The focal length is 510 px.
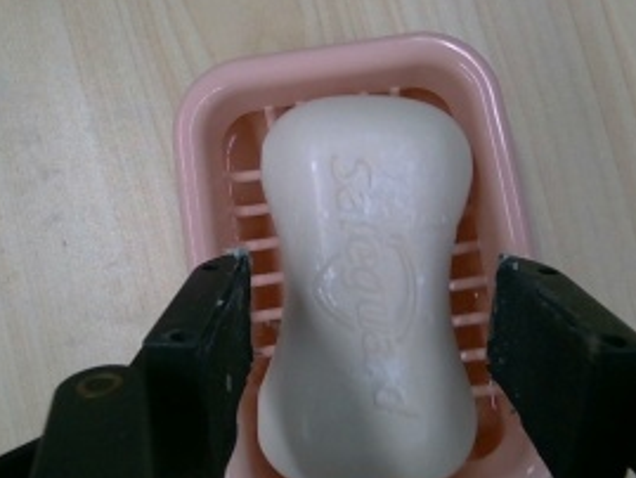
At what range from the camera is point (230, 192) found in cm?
13.0

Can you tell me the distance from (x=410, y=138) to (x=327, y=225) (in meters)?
0.03

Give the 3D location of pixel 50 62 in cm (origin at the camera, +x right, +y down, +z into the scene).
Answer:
(-8.5, -5.6, 16.4)

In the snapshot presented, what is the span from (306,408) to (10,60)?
0.15m

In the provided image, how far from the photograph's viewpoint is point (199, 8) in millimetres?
166

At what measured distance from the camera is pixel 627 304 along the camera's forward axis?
156 mm

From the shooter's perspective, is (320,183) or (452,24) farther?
(452,24)

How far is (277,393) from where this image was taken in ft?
0.32

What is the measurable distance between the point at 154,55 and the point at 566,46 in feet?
0.43

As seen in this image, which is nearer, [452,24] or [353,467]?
[353,467]

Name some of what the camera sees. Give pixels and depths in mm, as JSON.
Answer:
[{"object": "pink slotted soap dish", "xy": [197, 121], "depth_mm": 128}]

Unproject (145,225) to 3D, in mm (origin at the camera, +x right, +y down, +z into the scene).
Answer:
(-53, -4, 159)

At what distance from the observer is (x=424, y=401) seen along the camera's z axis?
106mm

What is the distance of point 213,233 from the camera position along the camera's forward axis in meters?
0.13

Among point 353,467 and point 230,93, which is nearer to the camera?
point 353,467

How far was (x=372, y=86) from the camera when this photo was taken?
0.434 ft

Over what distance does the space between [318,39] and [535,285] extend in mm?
115

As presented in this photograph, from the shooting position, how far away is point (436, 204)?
10.6 centimetres
